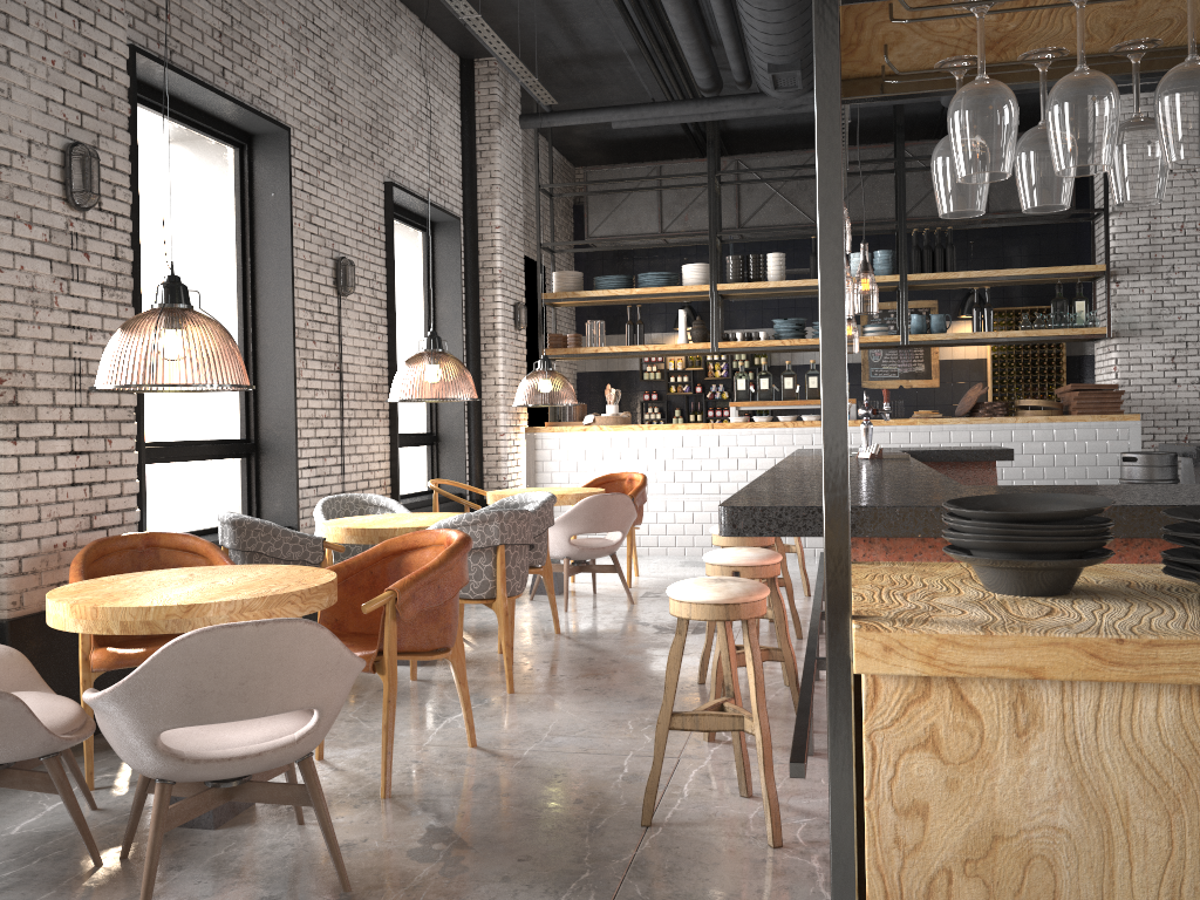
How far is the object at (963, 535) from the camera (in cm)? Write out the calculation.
Edge pixels: (943, 534), (1114, 535)
True span ≈ 27.7 cm
Span in pixels = √((1114 − 943)² + (535 − 534)²) = 171 px
Focal length ≈ 1040 px
Distance from the camera = focal length × true span ÷ span in pixels = 1040 × 27.7 ÷ 171 = 168.5 cm
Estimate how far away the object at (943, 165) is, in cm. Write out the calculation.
Edge pixels: (949, 56), (964, 218)
True span ≈ 28.7 cm
Span in pixels = √((964 − 949)² + (218 − 56)²) = 163 px
Distance from the camera = focal length × true span ÷ span in pixels = 1040 × 28.7 ÷ 163 = 183.1 cm
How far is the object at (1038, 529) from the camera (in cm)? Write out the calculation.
Edge pixels: (944, 523), (1113, 526)
True span ≈ 27.3 cm
Span in pixels = √((1113 − 944)² + (526 − 523)²) = 169 px
Distance from the camera = focal length × true span ÷ span in pixels = 1040 × 27.3 ÷ 169 = 168.0 cm
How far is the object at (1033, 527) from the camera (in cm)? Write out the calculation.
Edge pixels: (946, 524), (1113, 526)
True span ≈ 26.9 cm
Span in pixels = √((1113 − 946)² + (526 − 524)²) = 167 px
Distance from the camera = focal length × true span ÷ span in pixels = 1040 × 26.9 ÷ 167 = 167.5 cm
